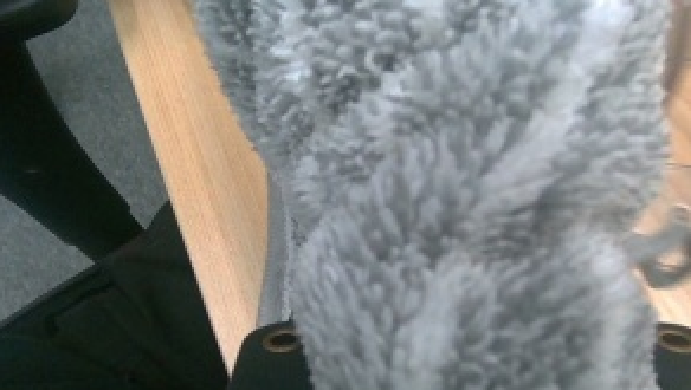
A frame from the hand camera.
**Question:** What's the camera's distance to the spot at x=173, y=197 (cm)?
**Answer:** 26

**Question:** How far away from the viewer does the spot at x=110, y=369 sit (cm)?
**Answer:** 31

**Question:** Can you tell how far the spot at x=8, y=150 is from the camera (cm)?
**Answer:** 37

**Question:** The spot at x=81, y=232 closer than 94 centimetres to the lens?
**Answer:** Yes

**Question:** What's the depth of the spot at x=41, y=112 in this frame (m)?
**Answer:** 0.37

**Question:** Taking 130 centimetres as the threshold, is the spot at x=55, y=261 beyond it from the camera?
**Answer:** No

